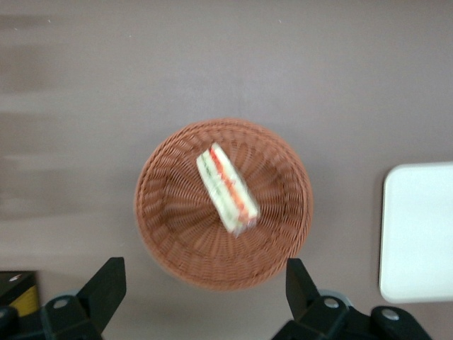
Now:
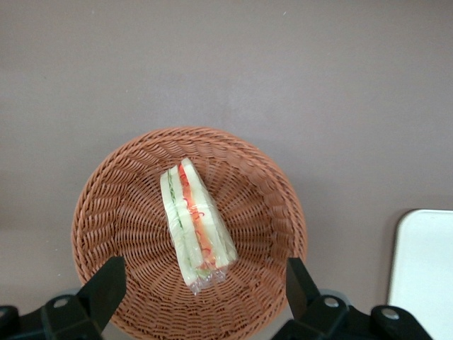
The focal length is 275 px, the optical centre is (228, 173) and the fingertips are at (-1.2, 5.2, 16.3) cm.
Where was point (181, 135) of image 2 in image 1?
[210, 126]
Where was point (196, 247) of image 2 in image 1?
[233, 206]
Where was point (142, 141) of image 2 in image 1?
[182, 133]
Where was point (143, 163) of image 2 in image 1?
[181, 151]
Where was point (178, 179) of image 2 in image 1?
[211, 159]
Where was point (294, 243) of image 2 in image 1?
[302, 201]
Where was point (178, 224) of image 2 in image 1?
[217, 191]
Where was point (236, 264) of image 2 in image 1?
[260, 221]
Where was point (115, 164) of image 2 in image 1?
[163, 153]
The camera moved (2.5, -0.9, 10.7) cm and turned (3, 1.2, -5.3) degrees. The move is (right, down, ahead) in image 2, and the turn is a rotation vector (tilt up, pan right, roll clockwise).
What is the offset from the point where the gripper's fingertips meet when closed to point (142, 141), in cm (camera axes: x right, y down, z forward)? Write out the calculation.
Same point in image 1: (182, 133)
Lens distortion: small
Without the rotation = (182, 133) rotated by (-3, -1.2, 5.3) degrees = (180, 143)
Disparity in x = 180 − 142 = 38 px
Pixels from centre = 180 − 228 = -48 px
Depth = (focal length × move right − pixels from centre × move ahead) ÷ disparity = (275 × 2.5 − (-48) × 10.7) ÷ 38 = (687.5 − (-513.6)) ÷ 38 = 1201.1 ÷ 38 = 31.6 cm
Right of the camera = (x − centre x) × depth ÷ focal length = (142 − 228) × 31.6 ÷ 275 = -9.9 cm
Down from the camera = (y − centre y) × depth ÷ focal length = (141 − 173) × 31.6 ÷ 275 = -3.7 cm
Offset = (right, down, depth) − fingertips = (-9.9, -3.7, 31.6) − (-1.2, 5.2, 16.3) = (-8.7, -8.9, 15.3) cm
Between the fingers? no
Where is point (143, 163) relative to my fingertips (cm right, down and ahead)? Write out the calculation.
Same point in image 1: (181, 151)
Lens distortion: small
Without the rotation = (181, 151) rotated by (-3, -1.2, 5.3) degrees = (177, 161)
Disparity in x = 177 − 143 = 34 px
Pixels from centre = 177 − 228 = -51 px
Depth = (focal length × move right − pixels from centre × move ahead) ÷ disparity = (275 × 2.5 − (-51) × 10.7) ÷ 34 = (687.5 − (-545.7)) ÷ 34 = 1233.2 ÷ 34 = 36.3 cm
Right of the camera = (x − centre x) × depth ÷ focal length = (143 − 228) × 36.3 ÷ 275 = -11.2 cm
Down from the camera = (y − centre y) × depth ÷ focal length = (163 − 173) × 36.3 ÷ 275 = -1.3 cm
Offset = (right, down, depth) − fingertips = (-11.2, -1.3, 36.3) − (-1.2, 5.2, 16.3) = (-10.0, -6.5, 20.0) cm
Between the fingers? no
